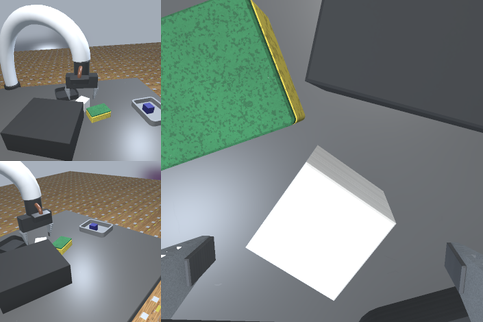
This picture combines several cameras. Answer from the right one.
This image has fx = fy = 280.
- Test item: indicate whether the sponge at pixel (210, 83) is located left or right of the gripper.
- left
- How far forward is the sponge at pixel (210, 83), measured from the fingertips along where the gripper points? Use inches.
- 0.3 inches
